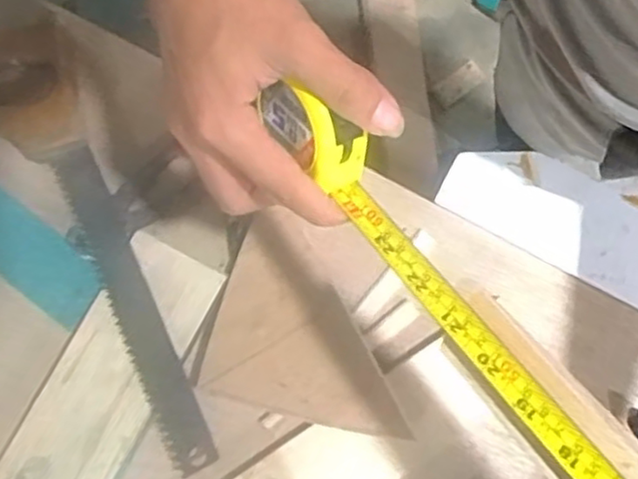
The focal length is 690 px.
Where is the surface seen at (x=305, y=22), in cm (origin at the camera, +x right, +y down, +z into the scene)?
(-0.6, -9.8, 30.0)

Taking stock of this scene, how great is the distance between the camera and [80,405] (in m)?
0.569

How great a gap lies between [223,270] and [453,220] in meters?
0.191

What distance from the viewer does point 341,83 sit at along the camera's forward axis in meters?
0.304

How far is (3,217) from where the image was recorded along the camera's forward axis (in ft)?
1.995

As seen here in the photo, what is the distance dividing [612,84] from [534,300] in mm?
238

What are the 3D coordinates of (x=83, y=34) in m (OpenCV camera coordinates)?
(-0.196, -0.177, 0.602)

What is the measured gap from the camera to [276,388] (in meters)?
0.533

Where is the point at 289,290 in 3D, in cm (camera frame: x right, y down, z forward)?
(-1.9, 3.5, 54.1)

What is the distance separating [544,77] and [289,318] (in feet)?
0.849

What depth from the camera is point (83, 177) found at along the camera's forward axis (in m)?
0.585

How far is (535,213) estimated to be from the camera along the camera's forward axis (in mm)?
538

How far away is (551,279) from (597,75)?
230 mm

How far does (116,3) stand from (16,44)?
112.9 cm

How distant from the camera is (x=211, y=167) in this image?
0.349 m

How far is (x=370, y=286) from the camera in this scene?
55.6 centimetres

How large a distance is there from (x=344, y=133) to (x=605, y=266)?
0.305 meters

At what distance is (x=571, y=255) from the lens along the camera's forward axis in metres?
0.532
